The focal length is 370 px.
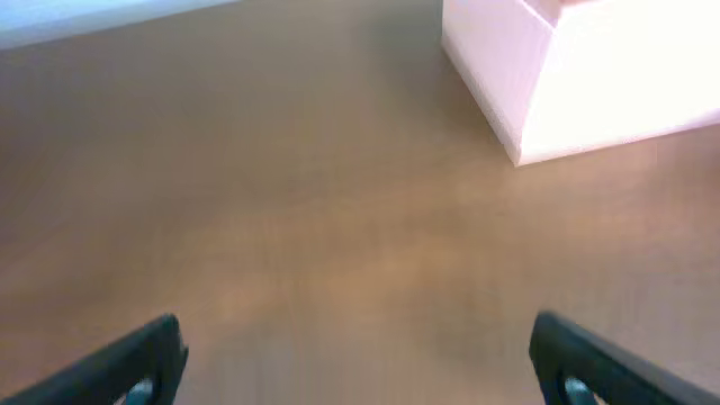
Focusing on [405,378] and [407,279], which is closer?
[405,378]

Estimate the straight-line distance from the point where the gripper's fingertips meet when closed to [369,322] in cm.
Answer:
12.0

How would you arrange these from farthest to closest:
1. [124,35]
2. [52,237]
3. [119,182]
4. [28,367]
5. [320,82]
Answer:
[124,35]
[320,82]
[119,182]
[52,237]
[28,367]

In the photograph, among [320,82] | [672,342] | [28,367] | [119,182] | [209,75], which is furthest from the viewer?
[209,75]

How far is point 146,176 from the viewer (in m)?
0.309

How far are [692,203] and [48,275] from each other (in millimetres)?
436

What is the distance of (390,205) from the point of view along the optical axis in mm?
256

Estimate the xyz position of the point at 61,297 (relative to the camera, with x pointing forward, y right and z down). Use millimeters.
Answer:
(247, -204, 64)

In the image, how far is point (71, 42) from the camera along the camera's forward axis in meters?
0.484

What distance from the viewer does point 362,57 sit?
0.369 metres

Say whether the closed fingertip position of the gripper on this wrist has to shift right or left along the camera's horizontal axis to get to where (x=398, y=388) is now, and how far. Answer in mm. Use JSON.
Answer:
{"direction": "right", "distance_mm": 21}

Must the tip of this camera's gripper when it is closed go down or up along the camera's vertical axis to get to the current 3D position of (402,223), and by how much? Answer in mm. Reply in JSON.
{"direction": "up", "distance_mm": 20}

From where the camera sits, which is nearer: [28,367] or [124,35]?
[28,367]

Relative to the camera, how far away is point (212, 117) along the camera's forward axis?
0.345 metres

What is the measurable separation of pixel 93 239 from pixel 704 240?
1.340ft

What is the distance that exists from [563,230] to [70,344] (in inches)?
12.43

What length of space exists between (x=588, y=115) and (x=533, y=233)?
9.6 cm

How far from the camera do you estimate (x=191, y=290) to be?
237 mm

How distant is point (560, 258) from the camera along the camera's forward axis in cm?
21.7

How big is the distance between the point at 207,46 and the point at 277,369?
38.2 centimetres

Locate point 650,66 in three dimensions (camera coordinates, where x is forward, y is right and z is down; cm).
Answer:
(22.4, 18.0, -8.5)

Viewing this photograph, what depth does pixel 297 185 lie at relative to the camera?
280 mm

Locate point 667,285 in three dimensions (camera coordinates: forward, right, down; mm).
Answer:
(200, 170, 45)

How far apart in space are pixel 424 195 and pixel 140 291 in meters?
0.203

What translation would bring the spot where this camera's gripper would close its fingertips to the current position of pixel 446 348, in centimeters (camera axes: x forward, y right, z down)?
(10.1, 4.7, 4.4)

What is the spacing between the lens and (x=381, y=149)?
0.952 feet
